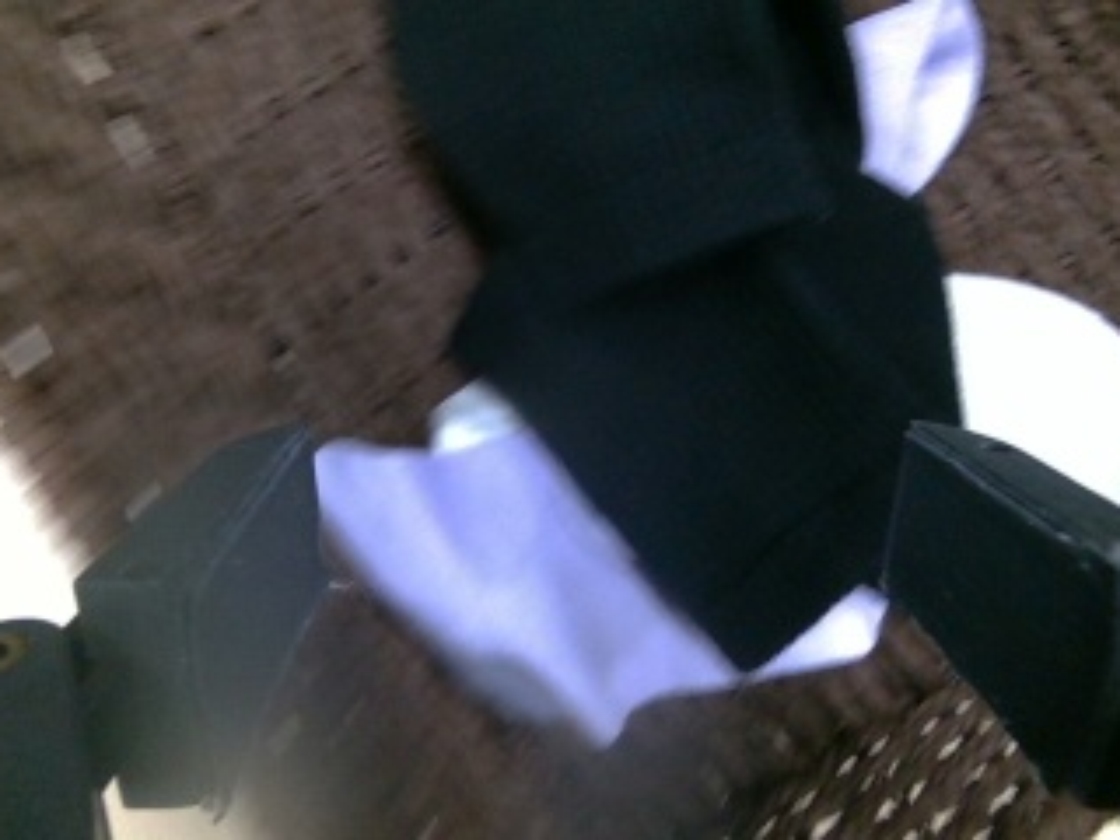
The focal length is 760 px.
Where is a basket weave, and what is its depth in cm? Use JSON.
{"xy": [131, 176], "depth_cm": 17.9}
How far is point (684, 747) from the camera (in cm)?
22.2
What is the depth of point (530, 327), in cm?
18.2
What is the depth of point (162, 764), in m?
0.07
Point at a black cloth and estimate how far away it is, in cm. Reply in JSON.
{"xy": [701, 323], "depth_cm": 17.2}
